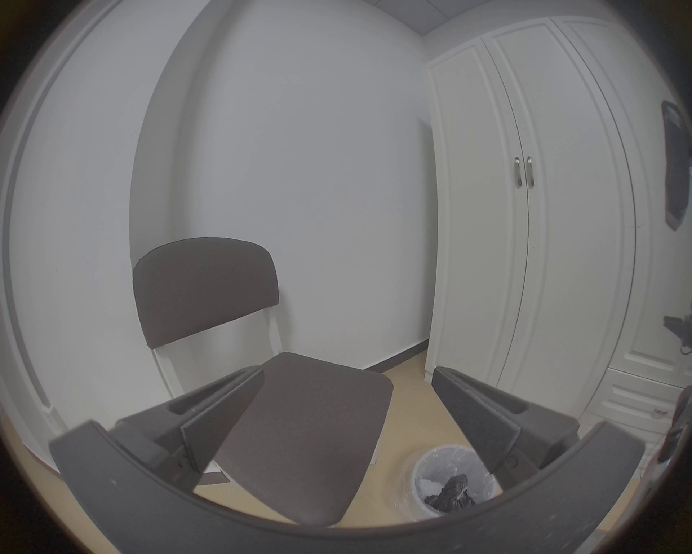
the point at (486,234) camera range: 60.4cm
the point at (242,181) depth: 55.9cm
the point at (330,289) to the point at (424,180) dist: 88.0cm
